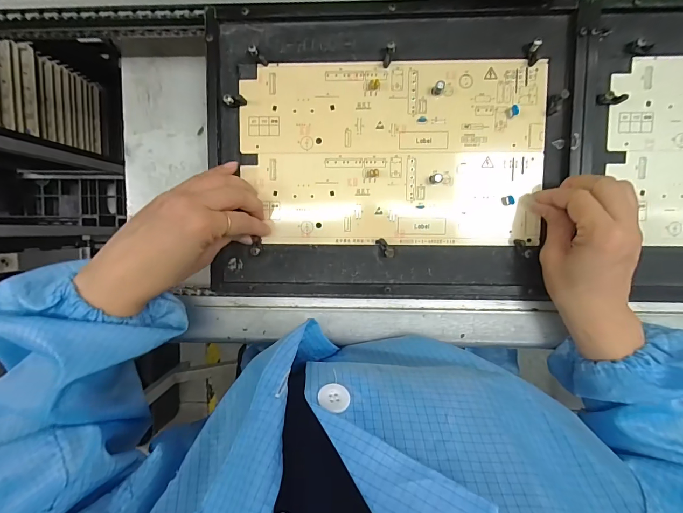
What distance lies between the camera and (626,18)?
1.066 ft

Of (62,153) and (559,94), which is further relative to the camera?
(62,153)

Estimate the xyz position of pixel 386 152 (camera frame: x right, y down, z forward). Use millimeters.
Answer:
(44, -100, 351)

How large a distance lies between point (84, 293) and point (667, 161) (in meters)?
0.51

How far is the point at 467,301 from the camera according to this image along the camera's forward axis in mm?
358

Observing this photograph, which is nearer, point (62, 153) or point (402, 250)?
point (402, 250)

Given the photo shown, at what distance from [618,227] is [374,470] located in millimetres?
250

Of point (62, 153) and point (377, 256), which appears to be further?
point (62, 153)

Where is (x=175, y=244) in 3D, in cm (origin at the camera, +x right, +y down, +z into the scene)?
(-12.5, -0.9, 27.4)

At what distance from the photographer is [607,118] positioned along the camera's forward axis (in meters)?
0.34

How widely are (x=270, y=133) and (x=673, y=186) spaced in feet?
1.26

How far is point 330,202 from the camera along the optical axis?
0.36m

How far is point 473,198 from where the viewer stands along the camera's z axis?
1.149 feet

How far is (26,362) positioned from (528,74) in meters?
0.49

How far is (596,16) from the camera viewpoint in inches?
12.54

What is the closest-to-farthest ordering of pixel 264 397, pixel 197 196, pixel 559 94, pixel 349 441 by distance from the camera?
1. pixel 349 441
2. pixel 264 397
3. pixel 197 196
4. pixel 559 94

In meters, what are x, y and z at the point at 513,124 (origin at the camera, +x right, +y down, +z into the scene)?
(0.162, -0.124, 0.340)

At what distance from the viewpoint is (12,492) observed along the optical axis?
0.801 feet

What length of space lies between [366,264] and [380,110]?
0.15m

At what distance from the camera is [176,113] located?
459 mm

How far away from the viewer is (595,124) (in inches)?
13.10

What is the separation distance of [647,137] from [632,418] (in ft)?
0.82

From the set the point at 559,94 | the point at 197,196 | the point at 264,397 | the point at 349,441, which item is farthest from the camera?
the point at 559,94
